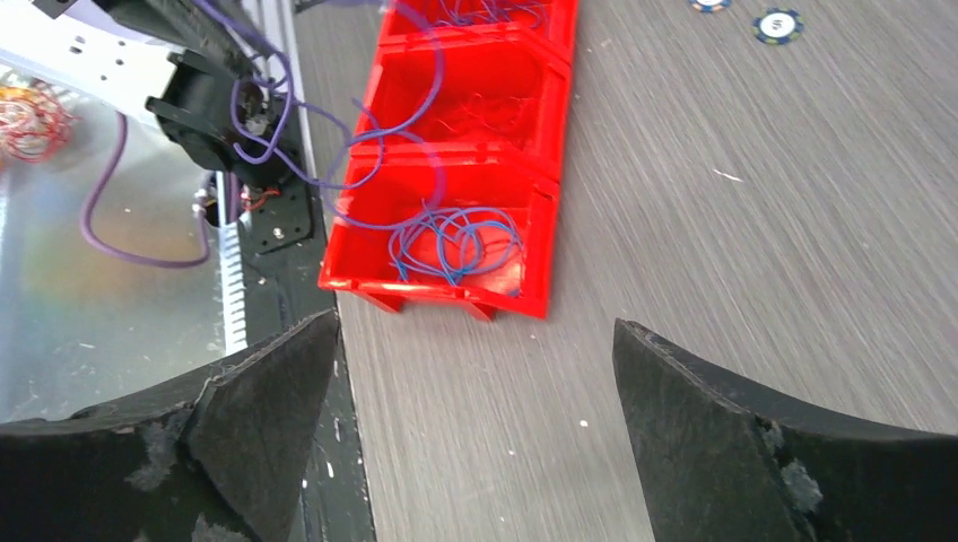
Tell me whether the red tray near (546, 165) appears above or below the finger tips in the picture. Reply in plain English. In the picture, the red tray near (546, 165) is above the finger tips.
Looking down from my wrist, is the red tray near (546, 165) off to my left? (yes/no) no
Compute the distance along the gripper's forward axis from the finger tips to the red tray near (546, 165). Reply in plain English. The axial distance from the jaws to the red tray near (546, 165) is 9.9 inches.
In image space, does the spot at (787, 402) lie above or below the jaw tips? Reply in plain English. In the picture, the spot at (787, 402) is below the jaw tips.
